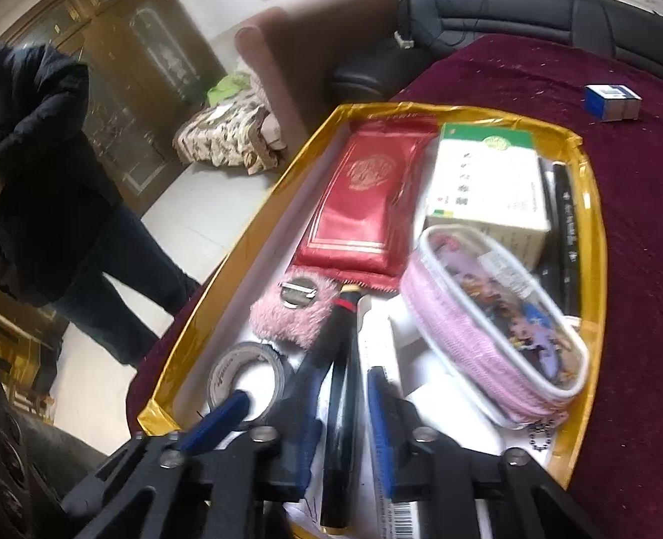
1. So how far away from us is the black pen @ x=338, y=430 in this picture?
12.4 cm
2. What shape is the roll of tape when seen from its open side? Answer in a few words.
a round ring
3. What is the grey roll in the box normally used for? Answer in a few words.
sticking or sealing things
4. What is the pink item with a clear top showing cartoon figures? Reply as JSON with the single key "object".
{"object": "zippered pouch"}
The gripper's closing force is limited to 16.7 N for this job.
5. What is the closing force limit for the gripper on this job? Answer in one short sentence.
The closing force limit is 16.7 N.
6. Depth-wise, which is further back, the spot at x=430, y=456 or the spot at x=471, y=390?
the spot at x=471, y=390
